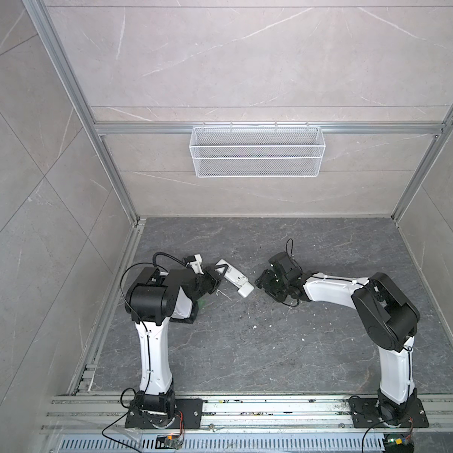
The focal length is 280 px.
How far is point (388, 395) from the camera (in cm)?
64.2
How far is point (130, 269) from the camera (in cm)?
59.7
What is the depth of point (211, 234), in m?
1.173
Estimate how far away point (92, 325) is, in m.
0.964
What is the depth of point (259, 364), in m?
0.837
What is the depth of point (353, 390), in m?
0.795
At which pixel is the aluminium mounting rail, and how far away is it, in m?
(448, 413), 0.767 m
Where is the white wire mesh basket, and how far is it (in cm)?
(296, 153), 90.2 cm
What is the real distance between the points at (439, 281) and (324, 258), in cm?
42.5
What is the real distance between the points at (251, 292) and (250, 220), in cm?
36.6
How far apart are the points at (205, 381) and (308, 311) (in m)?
0.399
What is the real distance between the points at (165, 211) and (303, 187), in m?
0.621
